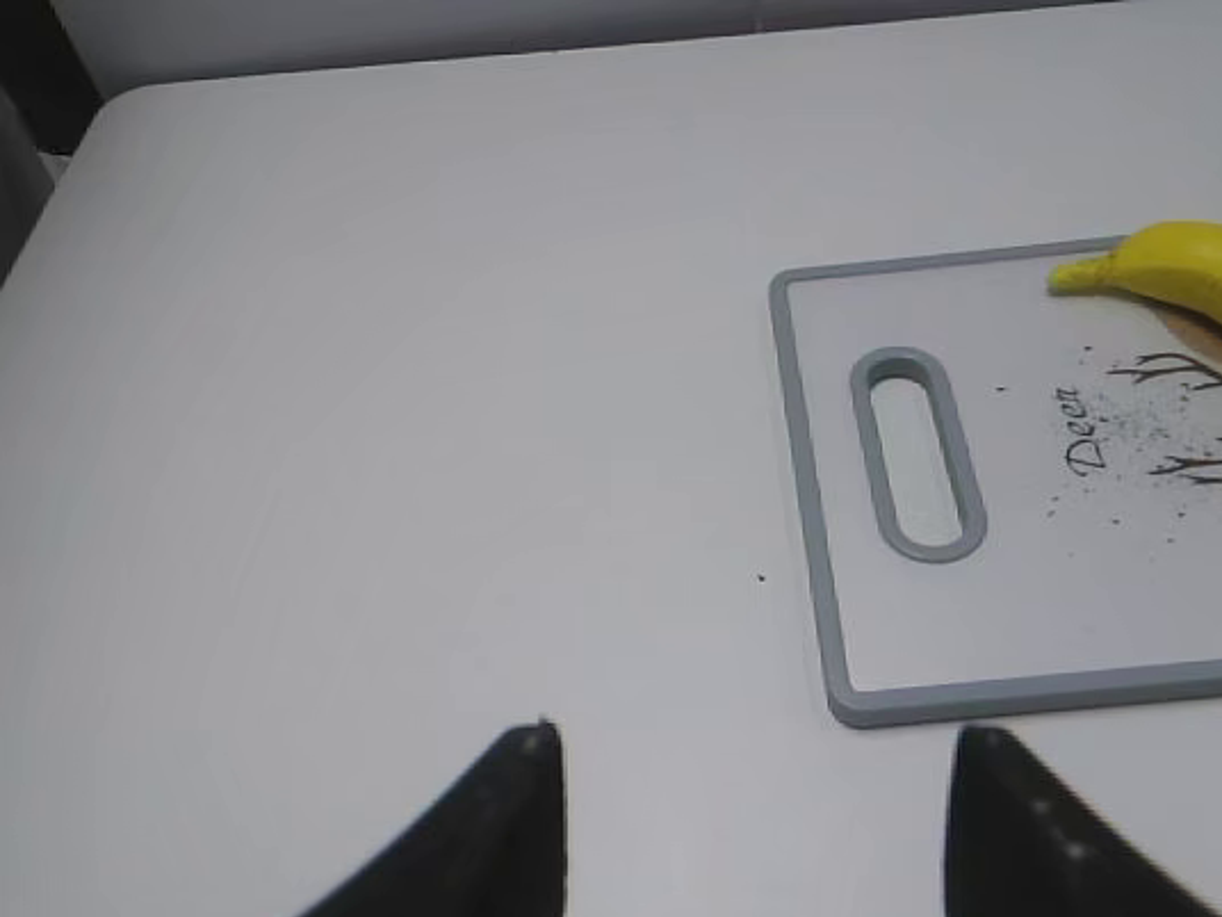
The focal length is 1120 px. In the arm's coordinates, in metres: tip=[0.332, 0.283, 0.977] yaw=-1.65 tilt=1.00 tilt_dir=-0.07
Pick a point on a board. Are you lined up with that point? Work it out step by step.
Board: pixel (1095, 671)
Where the gripper would land if lowered straight down: below the image
Error right in the image ~ 0.113 m
Error up in the image ~ 0.135 m
Image right, in the arm's axes = (cos(yaw), sin(yaw)) = (cos(-1.65), sin(-1.65)) = (-0.079, -0.997)
Image up, in the arm's axes = (-sin(yaw), cos(yaw)) = (0.997, -0.079)
Move = error right * image right + error up * image up = 0.113 * (-0.079, -0.997) + 0.135 * (0.997, -0.079) = (0.126, -0.123) m
Goal = tip + move = (0.332, 0.283) + (0.126, -0.123) = (0.458, 0.160) m
Length of the move = sqrt(0.126**2 + (-0.123)**2) = 0.176 m
Lined up (within 0.02 m)? 0.176 >= 0.02, so no
